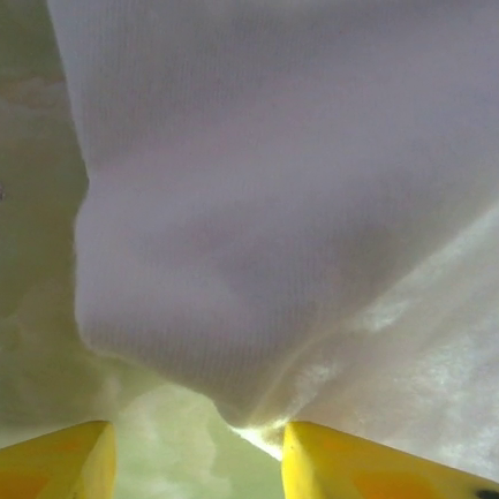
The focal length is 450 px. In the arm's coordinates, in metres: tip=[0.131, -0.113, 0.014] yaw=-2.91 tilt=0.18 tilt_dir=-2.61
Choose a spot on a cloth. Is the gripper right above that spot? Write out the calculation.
Cloth: pixel (319, 225)
Going straight down, the gripper lands at: (193, 396)
Offset right in the image: about 0.021 m
Offset up in the image: about 0.041 m
Image right, in the arm's axes = (cos(yaw), sin(yaw)) = (cos(-2.91), sin(-2.91)) = (-0.973, -0.230)
Image up, in the arm's axes = (-sin(yaw), cos(yaw)) = (0.230, -0.973)
Move = offset right * image right + offset up * image up = 0.021 * (-0.973, -0.230) + 0.041 * (0.230, -0.973) = (-0.011, -0.045) m
Goal = tip + move = (0.131, -0.113) + (-0.011, -0.045) = (0.120, -0.158) m
Distance to move = sqrt((-0.011)^2 + (-0.045)^2) = 0.046 m
Lined up (within 0.02 m)? 0.046 >= 0.02, so no
